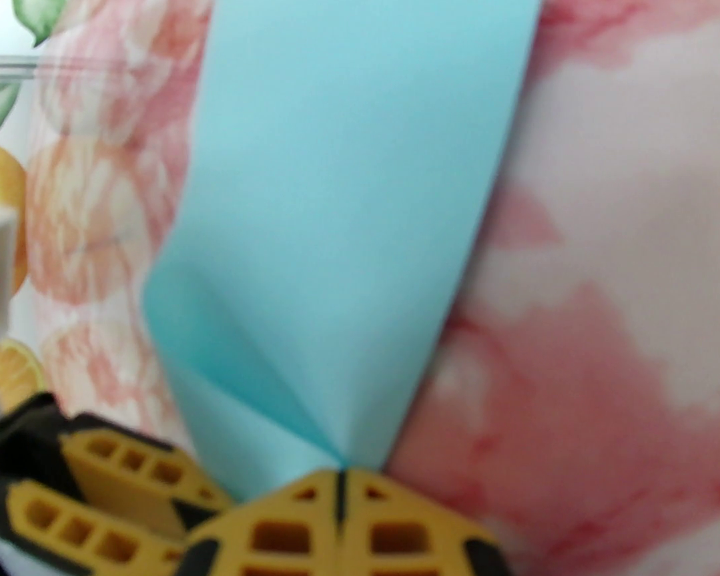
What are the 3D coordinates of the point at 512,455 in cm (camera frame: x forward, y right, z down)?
(7.0, 2.7, 2.9)

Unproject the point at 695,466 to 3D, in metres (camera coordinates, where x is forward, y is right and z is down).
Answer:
(0.048, 0.052, 0.027)

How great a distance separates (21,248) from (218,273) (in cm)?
62.6

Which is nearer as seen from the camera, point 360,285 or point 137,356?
point 360,285

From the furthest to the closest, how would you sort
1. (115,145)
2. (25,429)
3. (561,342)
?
(115,145), (25,429), (561,342)

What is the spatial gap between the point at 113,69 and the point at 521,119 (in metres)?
0.211

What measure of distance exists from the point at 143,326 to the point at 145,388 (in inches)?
1.26

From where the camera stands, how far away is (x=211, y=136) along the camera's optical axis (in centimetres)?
11.4

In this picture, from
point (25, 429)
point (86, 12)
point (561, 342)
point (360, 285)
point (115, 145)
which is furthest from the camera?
point (86, 12)

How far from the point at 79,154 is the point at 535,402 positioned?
283 millimetres

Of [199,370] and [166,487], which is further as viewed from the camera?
[199,370]

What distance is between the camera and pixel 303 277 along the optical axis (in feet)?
0.309

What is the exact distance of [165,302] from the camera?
145 mm

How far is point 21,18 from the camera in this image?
0.346m

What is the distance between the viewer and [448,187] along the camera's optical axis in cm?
7.0

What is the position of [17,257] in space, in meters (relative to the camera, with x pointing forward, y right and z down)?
(0.520, -0.519, -0.043)

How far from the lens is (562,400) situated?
63 mm

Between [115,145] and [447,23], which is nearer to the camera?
[447,23]

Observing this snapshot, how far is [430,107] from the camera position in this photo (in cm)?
7.0

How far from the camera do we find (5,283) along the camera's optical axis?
0.315 feet

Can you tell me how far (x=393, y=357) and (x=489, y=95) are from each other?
4.9 cm

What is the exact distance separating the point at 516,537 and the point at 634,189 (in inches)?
2.52

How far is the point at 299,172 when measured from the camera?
9.2 cm
